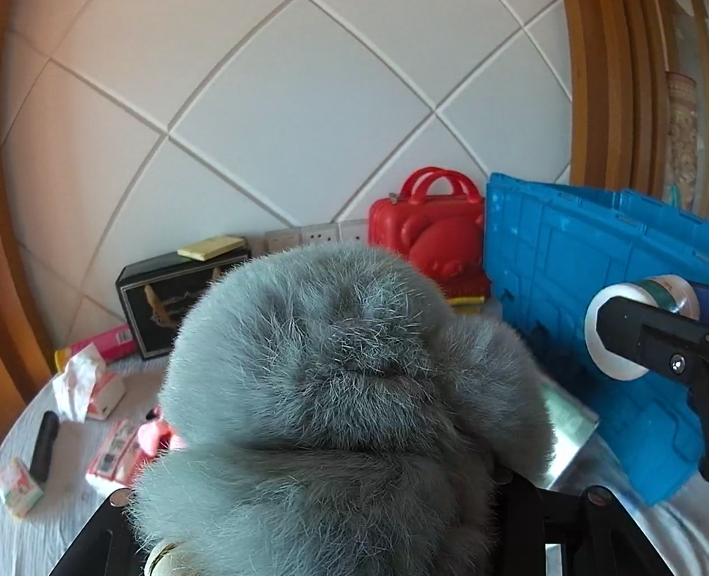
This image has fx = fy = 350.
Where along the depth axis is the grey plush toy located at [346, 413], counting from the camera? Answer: Along the camera's viewing axis, the grey plush toy located at [346, 413] is 6.8cm out.
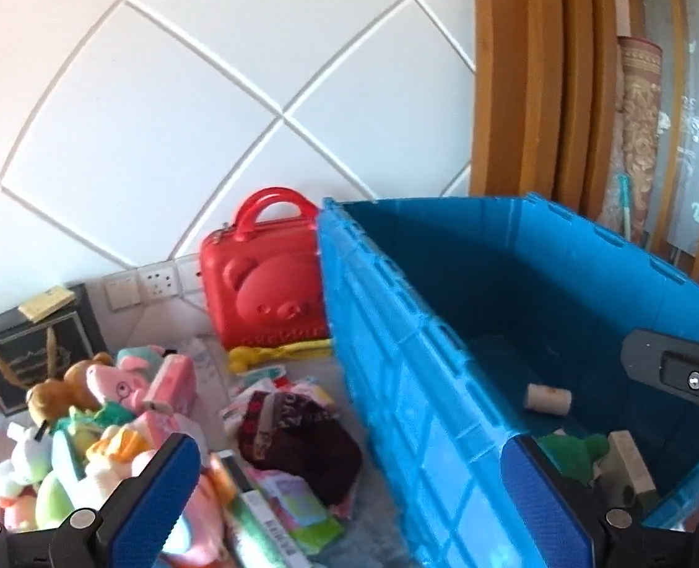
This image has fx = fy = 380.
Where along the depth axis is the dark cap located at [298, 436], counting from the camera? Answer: Along the camera's viewing axis, the dark cap located at [298, 436] is 46.4cm out.
